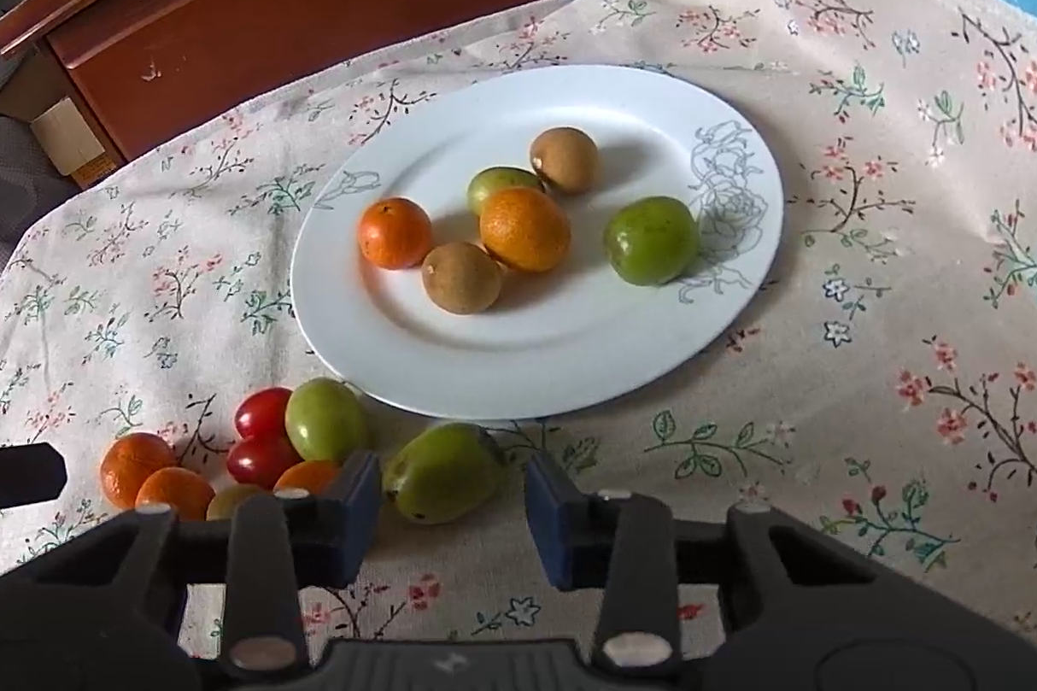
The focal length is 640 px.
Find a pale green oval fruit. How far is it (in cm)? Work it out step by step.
Pixel: (446, 473)
Opposite edges: (395, 506), (491, 442)
Apparent span = √((491 - 395)² + (506 - 442)²) = 115 px
Actual span ≈ 3.3 cm
Distance from the camera = focal length × actual span / apparent span = 640 × 3.3 / 115 = 18.4 cm
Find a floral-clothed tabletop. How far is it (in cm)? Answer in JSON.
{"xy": [886, 341], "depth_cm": 16.7}
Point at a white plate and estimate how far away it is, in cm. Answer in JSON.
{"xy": [544, 375], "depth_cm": 19.9}
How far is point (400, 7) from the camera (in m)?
0.370
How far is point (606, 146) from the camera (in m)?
0.273
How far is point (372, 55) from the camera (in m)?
0.388
